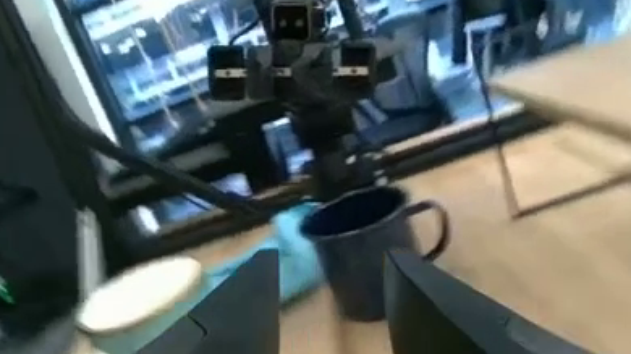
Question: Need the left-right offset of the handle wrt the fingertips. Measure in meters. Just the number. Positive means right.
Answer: +0.118

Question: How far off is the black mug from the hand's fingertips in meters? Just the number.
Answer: 0.325

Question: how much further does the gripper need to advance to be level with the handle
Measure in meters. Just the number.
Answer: 0.353

